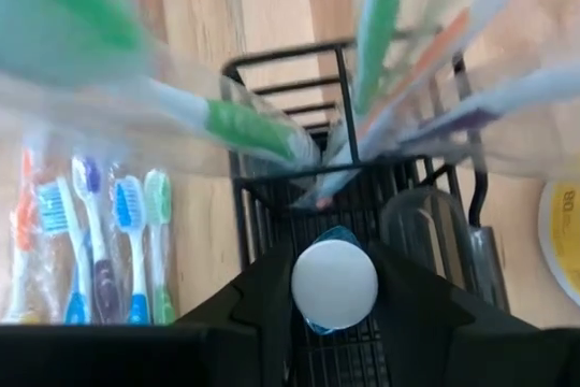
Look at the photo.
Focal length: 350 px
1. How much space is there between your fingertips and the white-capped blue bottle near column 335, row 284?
25 millimetres
